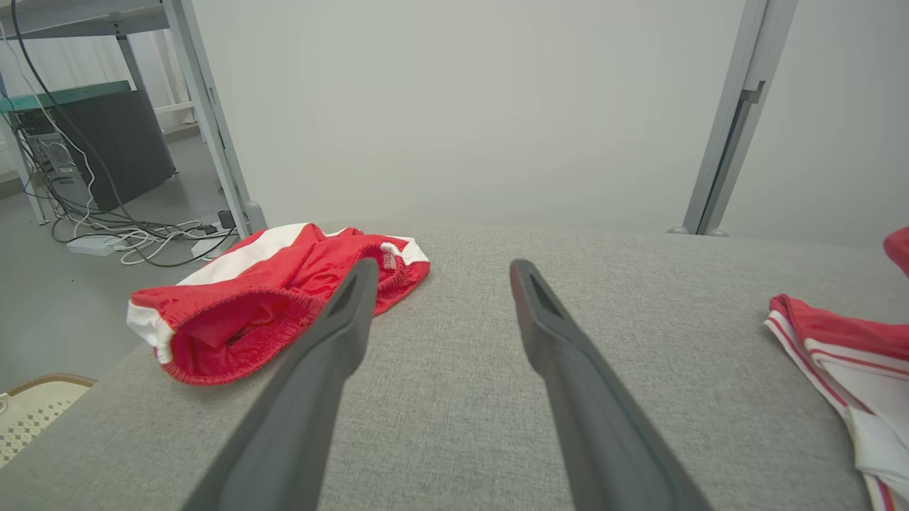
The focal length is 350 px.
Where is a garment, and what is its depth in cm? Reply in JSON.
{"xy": [219, 321], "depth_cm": 22.7}
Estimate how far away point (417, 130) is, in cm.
69.4
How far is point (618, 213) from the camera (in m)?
0.682
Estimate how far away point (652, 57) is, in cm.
54.4
